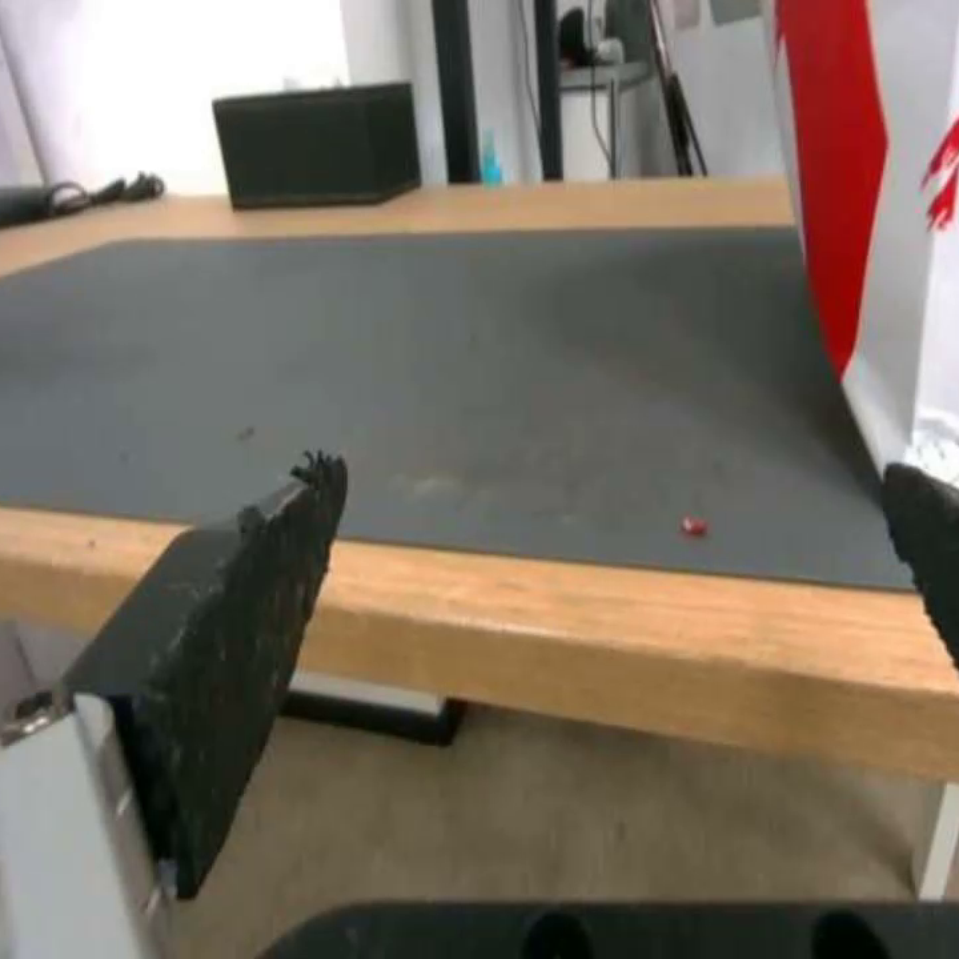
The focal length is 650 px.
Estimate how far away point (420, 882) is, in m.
1.044
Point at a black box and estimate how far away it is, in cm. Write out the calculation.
Pixel: (317, 148)
Opposite edges: (223, 157), (416, 140)
Apparent size = sqrt((416 - 223)**2 + (157 - 140)**2) = 194 px
Real size ~ 22.9 cm
Distance = focal length * real size / apparent size = 650 * 22.9 / 194 = 76.7 cm
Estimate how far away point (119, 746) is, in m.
0.071
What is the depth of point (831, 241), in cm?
24.3
